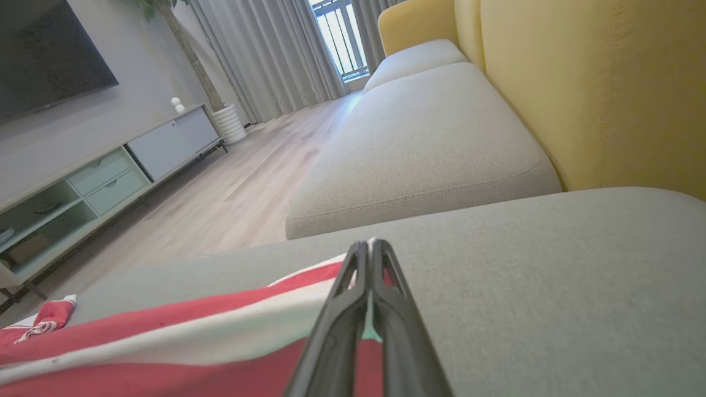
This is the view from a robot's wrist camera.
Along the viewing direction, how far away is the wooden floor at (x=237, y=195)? 196.9 cm
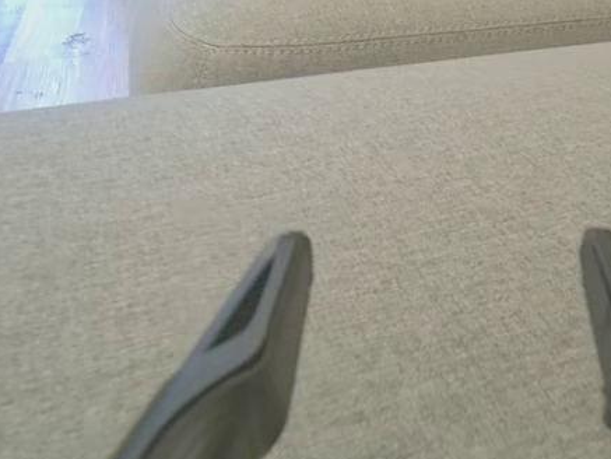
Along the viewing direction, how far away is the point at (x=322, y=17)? 49.0 cm
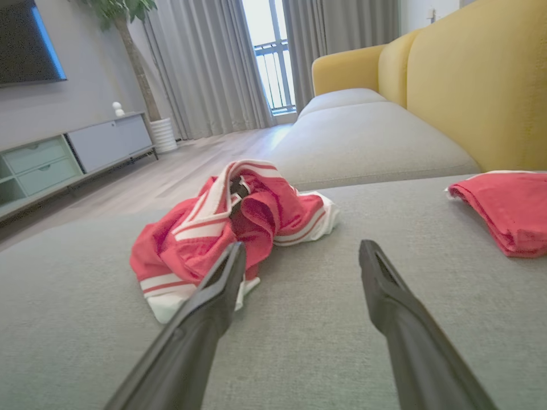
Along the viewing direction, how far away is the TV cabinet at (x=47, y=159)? 206.6 cm
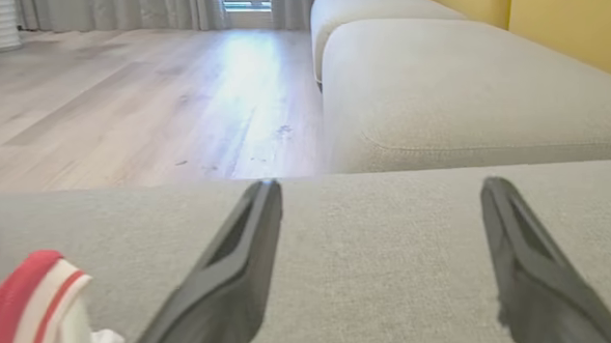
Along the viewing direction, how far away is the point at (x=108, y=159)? 156.2 cm
